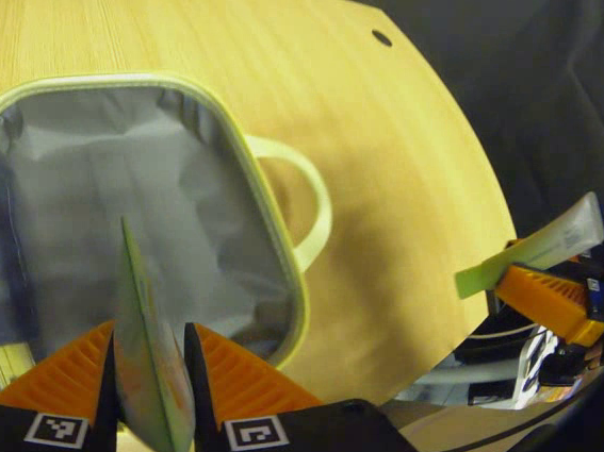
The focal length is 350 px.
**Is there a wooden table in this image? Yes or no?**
yes

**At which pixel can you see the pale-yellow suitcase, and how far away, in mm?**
(30, 221), 217 mm

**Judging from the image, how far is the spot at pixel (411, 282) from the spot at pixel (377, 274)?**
71 mm

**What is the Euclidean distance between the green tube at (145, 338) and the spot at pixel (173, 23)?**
472 mm

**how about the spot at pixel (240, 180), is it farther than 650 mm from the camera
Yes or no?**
no

